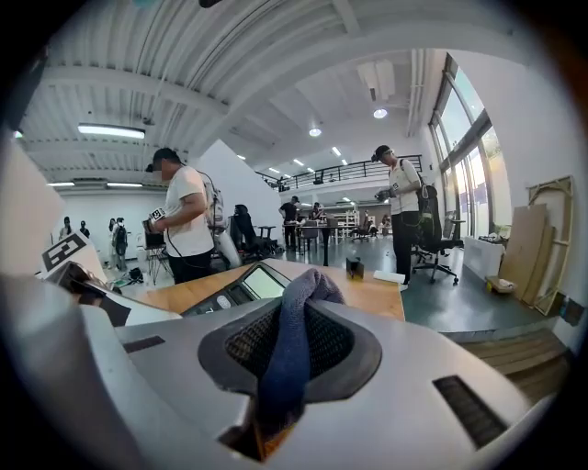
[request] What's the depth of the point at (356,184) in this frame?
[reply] 562.3cm.
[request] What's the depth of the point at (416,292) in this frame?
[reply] 114.5cm.
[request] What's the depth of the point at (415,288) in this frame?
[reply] 122.5cm.
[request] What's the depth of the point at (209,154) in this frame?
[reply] 292.7cm.
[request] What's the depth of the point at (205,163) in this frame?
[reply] 285.0cm.
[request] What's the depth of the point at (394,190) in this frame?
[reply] 122.9cm.
